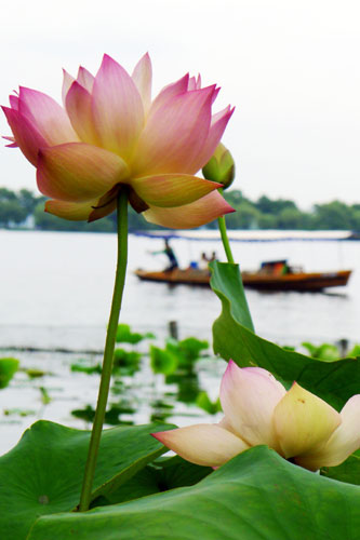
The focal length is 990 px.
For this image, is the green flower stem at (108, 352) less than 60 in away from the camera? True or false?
true
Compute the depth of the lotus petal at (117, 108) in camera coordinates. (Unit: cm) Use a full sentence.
The range from the camera to the lotus petal at (117, 108) is 96.9 cm.
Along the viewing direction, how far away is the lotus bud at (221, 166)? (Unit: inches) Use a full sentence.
From where the picture was taken, the lotus bud at (221, 166) is about 50.2 in away.
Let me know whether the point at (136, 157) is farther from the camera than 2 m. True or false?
false
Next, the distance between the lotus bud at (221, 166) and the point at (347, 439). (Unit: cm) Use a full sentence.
The vector from the lotus bud at (221, 166) to the point at (347, 439) has a length of 47.0 cm.
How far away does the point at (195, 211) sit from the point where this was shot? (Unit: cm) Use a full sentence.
The depth of the point at (195, 211) is 102.1 cm.
